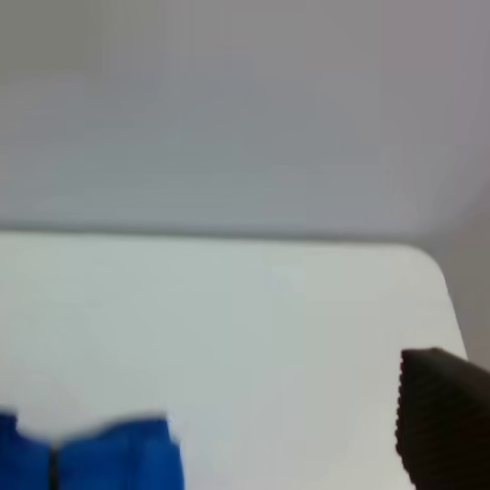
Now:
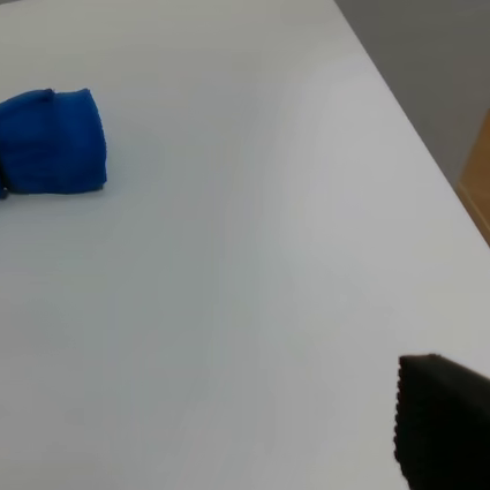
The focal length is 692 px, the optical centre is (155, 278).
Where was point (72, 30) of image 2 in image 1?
[115, 310]
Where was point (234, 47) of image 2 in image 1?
[291, 401]
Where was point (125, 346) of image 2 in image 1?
out of view
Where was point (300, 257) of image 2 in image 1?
out of view
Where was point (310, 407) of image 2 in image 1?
out of view
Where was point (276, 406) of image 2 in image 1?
out of view
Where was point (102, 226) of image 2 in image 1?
out of view
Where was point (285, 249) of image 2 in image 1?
out of view
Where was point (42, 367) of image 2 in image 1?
out of view
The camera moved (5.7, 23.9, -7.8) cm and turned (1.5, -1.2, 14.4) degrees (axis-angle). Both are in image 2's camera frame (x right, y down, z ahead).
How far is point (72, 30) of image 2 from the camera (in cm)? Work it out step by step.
In image 1: (115, 310)
Lens distortion: small
Corrected for the turn = (115, 310) rotated by (-1.5, 1.2, -14.4) degrees = (141, 335)
Parallax in y = 335 - 30 = 305 px
Pixels from centre = 335 - 278 = 57 px
Depth = (focal length * move down - pixels from centre * move ahead) / parallax = (692 * 23.9 - 57 * (-7.8)) / 305 = (16538.8 - (-444.6)) / 305 = 16983.4 / 305 = 55.7 cm
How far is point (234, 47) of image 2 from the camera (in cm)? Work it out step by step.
In image 1: (291, 401)
Lens distortion: small
Corrected for the turn = (291, 401) rotated by (-1.5, 1.2, -14.4) degrees = (335, 380)
Parallax in y = 380 - 47 = 333 px
Pixels from centre = 380 - 278 = 102 px
Depth = (focal length * move down - pixels from centre * move ahead) / parallax = (692 * 23.9 - 102 * (-7.8)) / 333 = (16538.8 - (-795.6)) / 333 = 17334.4 / 333 = 52.1 cm
